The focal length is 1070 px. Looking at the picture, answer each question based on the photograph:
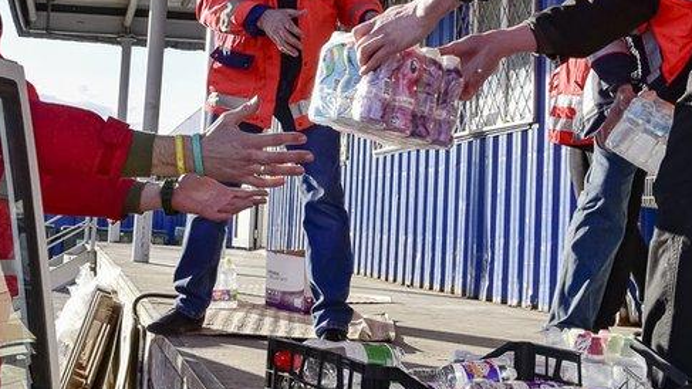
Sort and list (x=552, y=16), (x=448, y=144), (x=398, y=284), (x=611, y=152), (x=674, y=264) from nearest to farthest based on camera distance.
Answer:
(x=674, y=264) → (x=552, y=16) → (x=448, y=144) → (x=611, y=152) → (x=398, y=284)

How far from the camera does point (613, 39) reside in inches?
103

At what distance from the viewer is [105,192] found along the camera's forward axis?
277 cm

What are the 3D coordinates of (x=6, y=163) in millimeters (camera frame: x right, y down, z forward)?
(-664, -59, 2049)

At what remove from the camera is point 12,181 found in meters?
2.06

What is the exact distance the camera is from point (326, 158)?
14.1 feet

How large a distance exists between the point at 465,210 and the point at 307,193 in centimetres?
490

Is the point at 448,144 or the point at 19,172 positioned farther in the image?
the point at 448,144

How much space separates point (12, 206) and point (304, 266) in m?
3.94

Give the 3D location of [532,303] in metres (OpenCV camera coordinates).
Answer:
(1.30, 0.76, 7.80)

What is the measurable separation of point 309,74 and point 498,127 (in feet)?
13.9

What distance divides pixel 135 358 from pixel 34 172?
3.37 metres

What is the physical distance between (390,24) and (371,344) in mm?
718

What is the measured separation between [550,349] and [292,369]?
2.07 ft

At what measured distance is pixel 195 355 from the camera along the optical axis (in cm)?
386

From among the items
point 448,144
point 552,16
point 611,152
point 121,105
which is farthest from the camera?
point 121,105

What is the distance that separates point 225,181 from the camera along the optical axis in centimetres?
292

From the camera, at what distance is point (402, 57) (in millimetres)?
2788

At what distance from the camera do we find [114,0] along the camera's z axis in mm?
17839

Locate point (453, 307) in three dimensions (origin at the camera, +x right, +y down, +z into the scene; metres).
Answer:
(0.74, 0.78, 7.66)

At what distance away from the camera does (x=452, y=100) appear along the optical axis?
3.04 m

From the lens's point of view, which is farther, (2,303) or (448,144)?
(448,144)

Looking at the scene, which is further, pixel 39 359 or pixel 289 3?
pixel 289 3
